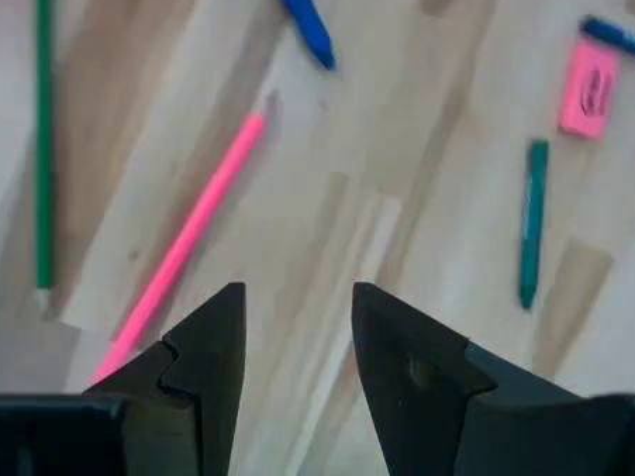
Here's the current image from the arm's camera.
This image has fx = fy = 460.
Operator: Sweeping right in the camera image, does the gripper travel away from or toward the teal crayon?
Robot: Toward.
Operator: Which way should I push the green pencil at pixel (x=42, y=124) to get it farther from the teal crayon: right or left, from the camera's view?
Robot: Left.
Operator: If the pink pencil at pixel (x=187, y=240) were in the middle of the frame, which direction, left or right, would the camera turn to put the pink eraser there instead?
Robot: Right.
Operator: Which way, left or right, should a helper shove the green pencil at pixel (x=42, y=124), as seen by the camera, so the gap between it and the gripper shrinks?
Robot: Right.
Operator: What sign is the pink eraser's horizontal offset from centre if leftward counts as positive, negative or positive?
Robot: Negative.
Operator: Which of the pink pencil at pixel (x=187, y=240) or the pink eraser would a wiper moving downward from the image's top border reach sooner?
Robot: The pink eraser.
